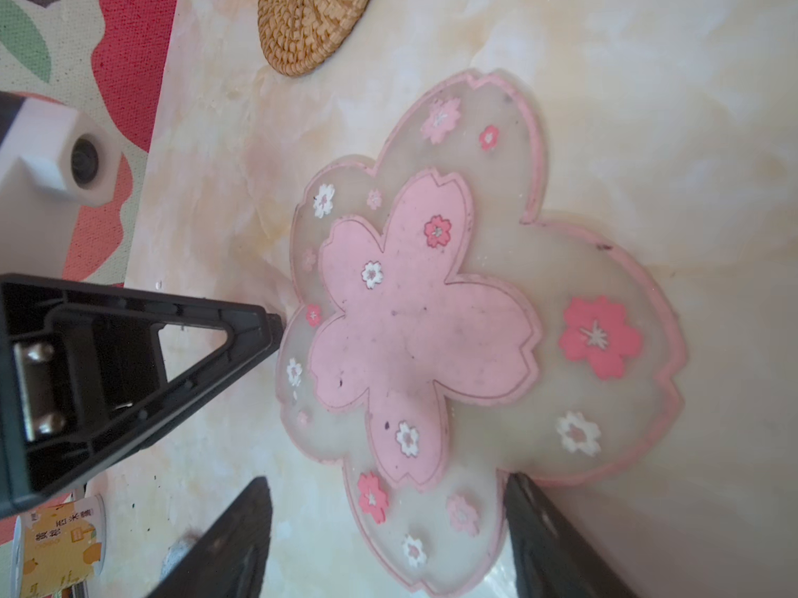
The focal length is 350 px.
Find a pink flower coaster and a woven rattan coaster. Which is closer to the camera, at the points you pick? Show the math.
Pink flower coaster: at (482, 348), depth ≈ 10.6 cm
Woven rattan coaster: at (306, 20), depth ≈ 17.7 cm
Comparison: 10.6 < 17.7
Closer to the camera: pink flower coaster
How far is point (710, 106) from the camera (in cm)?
7.7
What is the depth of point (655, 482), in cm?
7.8
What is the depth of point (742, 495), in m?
0.069
